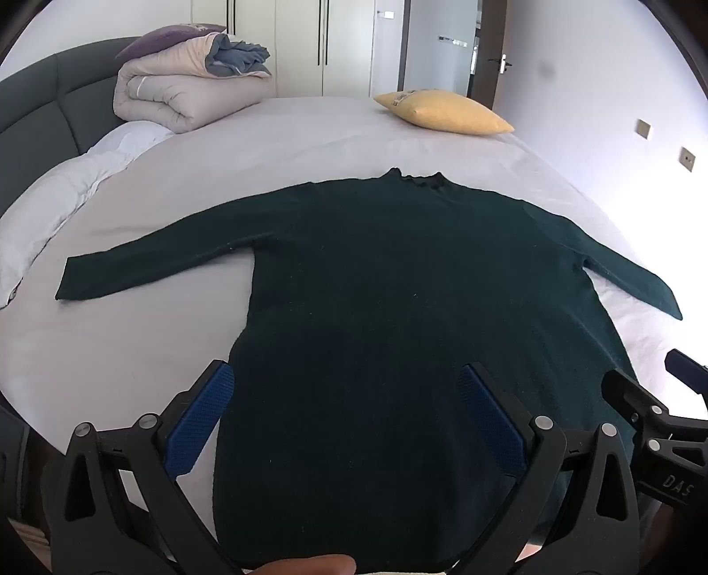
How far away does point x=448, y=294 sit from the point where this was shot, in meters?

0.309 meters.

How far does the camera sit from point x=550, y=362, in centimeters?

25.1 centimeters.

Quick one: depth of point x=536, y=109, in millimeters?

1575 millimeters.

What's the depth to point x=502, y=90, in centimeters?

193.2 centimeters.

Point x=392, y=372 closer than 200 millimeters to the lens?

No.

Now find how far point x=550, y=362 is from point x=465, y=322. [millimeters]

126 millimeters.

